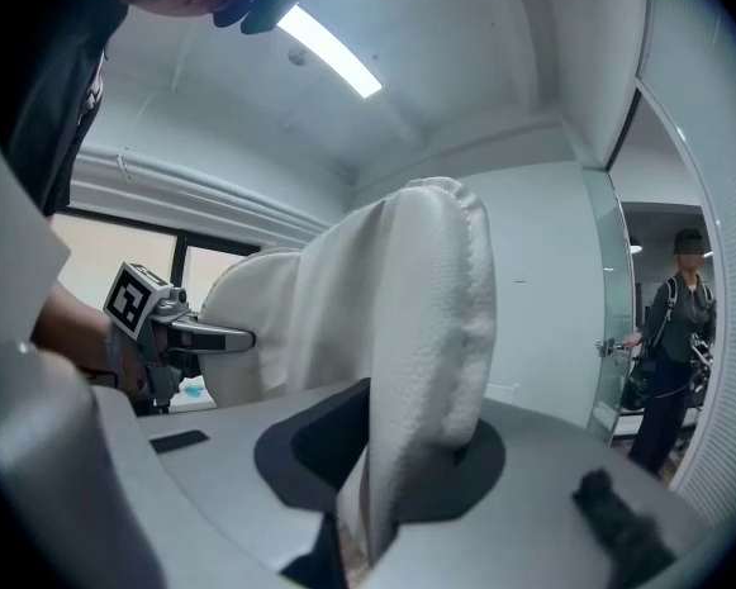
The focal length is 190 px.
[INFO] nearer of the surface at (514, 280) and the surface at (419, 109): surface at (514, 280)
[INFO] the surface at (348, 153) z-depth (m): 2.57
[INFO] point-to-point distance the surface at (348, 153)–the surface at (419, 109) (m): 1.26
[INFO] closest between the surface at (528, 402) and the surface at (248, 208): surface at (528, 402)
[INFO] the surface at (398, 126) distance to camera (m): 1.84
